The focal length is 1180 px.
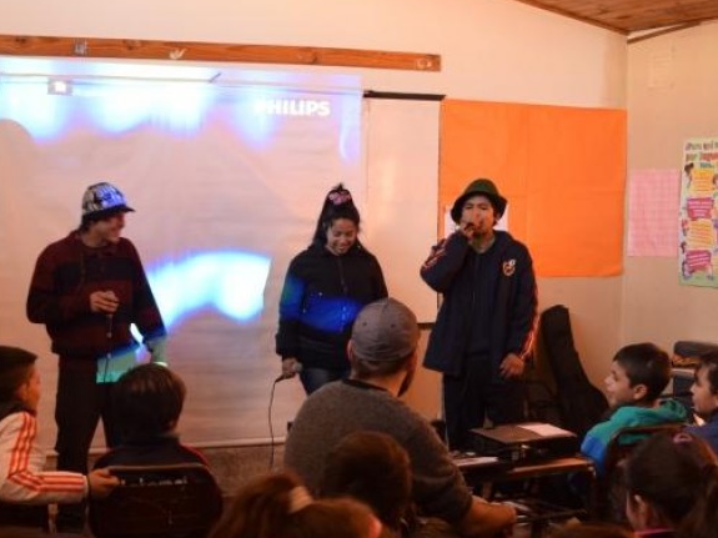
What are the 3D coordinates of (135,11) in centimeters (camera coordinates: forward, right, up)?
(632, -117, 135)

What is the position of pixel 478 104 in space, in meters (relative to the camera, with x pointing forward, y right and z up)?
(7.08, 0.72, 0.98)

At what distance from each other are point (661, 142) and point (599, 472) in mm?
4001

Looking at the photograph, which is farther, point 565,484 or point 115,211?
point 115,211

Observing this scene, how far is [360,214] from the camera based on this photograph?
6784 millimetres

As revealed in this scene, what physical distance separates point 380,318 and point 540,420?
407 cm

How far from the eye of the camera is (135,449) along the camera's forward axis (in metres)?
3.14

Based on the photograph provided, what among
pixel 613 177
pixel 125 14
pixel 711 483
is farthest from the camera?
pixel 613 177

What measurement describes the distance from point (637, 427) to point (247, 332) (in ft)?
10.8

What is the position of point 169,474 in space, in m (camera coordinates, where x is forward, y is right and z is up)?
(3.05, -0.49, -0.53)

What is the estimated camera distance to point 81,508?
16.4 ft

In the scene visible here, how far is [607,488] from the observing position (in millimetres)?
3685

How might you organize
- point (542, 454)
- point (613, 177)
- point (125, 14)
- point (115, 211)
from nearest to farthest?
1. point (542, 454)
2. point (115, 211)
3. point (125, 14)
4. point (613, 177)

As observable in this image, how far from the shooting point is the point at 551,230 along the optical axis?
7362mm

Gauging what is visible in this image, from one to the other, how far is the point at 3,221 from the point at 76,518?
67.1 inches

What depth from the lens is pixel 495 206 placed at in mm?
5456

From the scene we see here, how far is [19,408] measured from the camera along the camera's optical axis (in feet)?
11.0

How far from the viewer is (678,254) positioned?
7.16 metres

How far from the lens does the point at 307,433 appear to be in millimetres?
3000

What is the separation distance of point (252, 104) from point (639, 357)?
3.33 meters

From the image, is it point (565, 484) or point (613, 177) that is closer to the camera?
point (565, 484)

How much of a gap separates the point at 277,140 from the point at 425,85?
97cm

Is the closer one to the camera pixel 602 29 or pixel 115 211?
pixel 115 211
